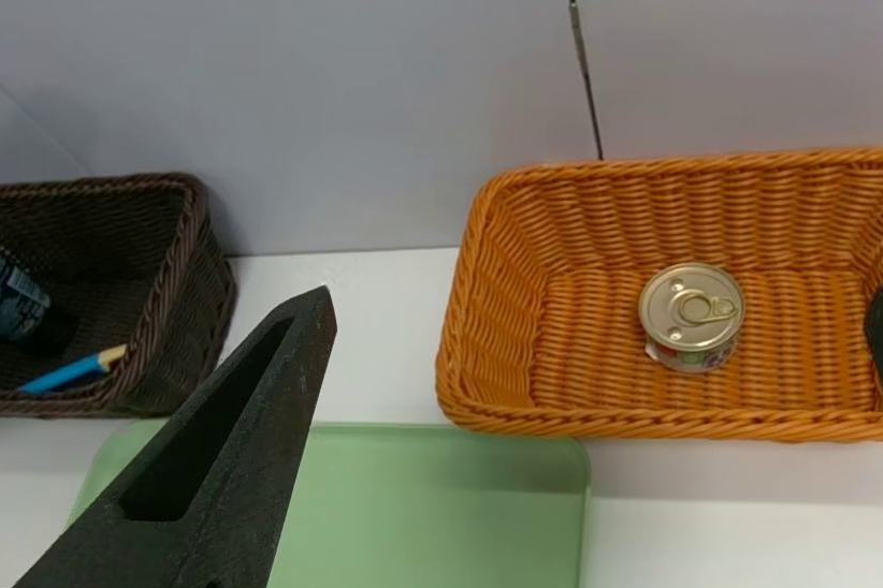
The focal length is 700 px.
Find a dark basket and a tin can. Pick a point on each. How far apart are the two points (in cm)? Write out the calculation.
Dark basket: pixel (109, 236), depth ≈ 58.5 cm
Tin can: pixel (691, 306), depth ≈ 44.9 cm
Difference in the image plane ≈ 46.6 cm
Depth difference = 58.5 − 44.9 = 13.6 cm
Total distance = √(difference in the image plane² + depth difference²) = √(46.6² + 13.6²) = 48.5 cm
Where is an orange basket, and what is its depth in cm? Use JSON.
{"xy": [825, 223], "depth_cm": 46.3}
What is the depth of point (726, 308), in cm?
44.1
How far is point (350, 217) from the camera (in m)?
0.564
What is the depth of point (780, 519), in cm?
41.3
